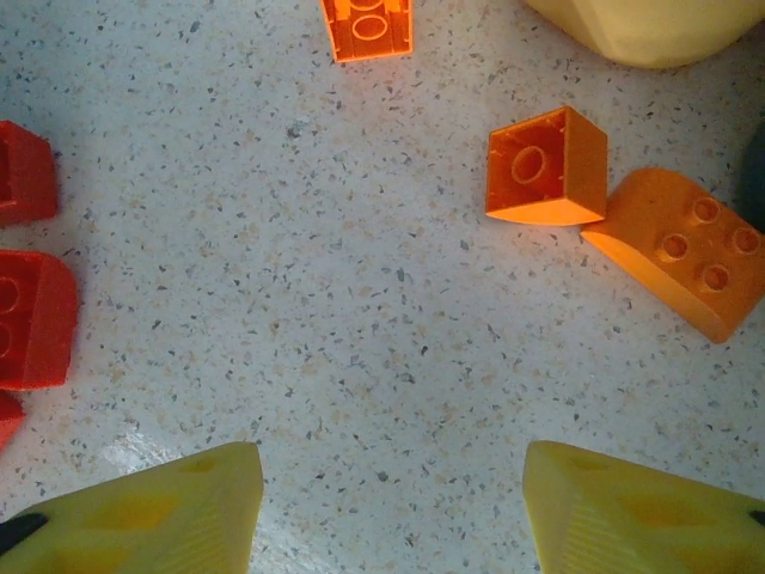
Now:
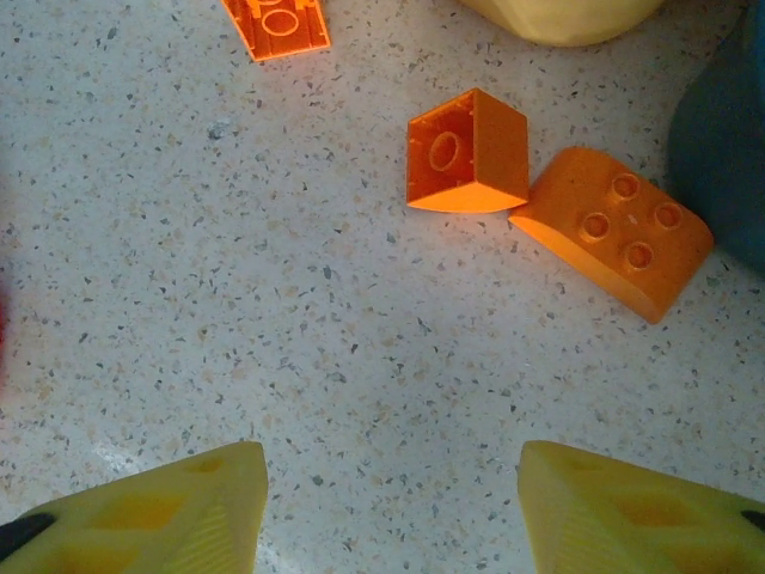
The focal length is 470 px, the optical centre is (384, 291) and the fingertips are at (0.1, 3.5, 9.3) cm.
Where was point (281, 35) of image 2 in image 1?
[368, 39]
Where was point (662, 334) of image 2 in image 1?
[725, 353]
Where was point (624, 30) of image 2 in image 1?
[706, 56]
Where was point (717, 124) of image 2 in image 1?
out of view
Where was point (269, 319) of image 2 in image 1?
[341, 317]
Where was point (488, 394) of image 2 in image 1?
[552, 401]
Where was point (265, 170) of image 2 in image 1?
[343, 170]
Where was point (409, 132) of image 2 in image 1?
[490, 143]
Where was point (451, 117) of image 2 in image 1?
[537, 132]
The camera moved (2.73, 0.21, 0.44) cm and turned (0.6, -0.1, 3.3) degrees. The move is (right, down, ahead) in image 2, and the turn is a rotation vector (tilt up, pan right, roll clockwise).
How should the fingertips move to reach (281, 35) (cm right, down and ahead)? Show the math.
Match in image 1: (368, 39)
Lens distortion: small
Without the rotation = (368, 39) rotated by (-0.6, 0.1, -3.3) degrees = (355, 47)
Parallax in x = 355 - 281 = 74 px
Pixels from centre = 355 - 384 = -29 px
Depth = (focal length * move right - pixels from centre * move ahead) / parallax = (470 * 2.73 - (-29) * 0.44) / 74 = (1283.1 - (-12.76)) / 74 = 1295.86 / 74 = 17.5 cm
Right of the camera = (x - centre x) * depth / focal length = (281 - 384) * 17.5 / 470 = -3.8 cm
Down from the camera = (y - centre y) * depth / focal length = (35 - 291) * 17.5 / 470 = -9.5 cm
Offset = (right, down, depth) - fingertips = (-3.8, -9.5, 17.5) - (0.1, 3.5, 9.3) = (-3.9, -13.0, 8.2) cm
Would closing now pinch that exact spot? no
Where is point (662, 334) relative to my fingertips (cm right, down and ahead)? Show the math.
Match in image 1: (725, 353)
Lens distortion: small
Without the rotation = (725, 353) rotated by (-0.6, 0.1, -3.3) degrees = (730, 338)
Parallax in x = 730 - 662 = 68 px
Pixels from centre = 730 - 384 = 346 px
Depth = (focal length * move right - pixels from centre * move ahead) / parallax = (470 * 2.73 - 346 * 0.44) / 68 = (1283.1 - 152.24) / 68 = 1130.86 / 68 = 16.6 cm
Right of the camera: about 10.0 cm
Down from the camera: about 1.5 cm
Offset = (right, down, depth) - fingertips = (10.0, 1.5, 16.6) - (0.1, 3.5, 9.3) = (9.9, -2.0, 7.3) cm
Would closing now pinch that exact spot? no
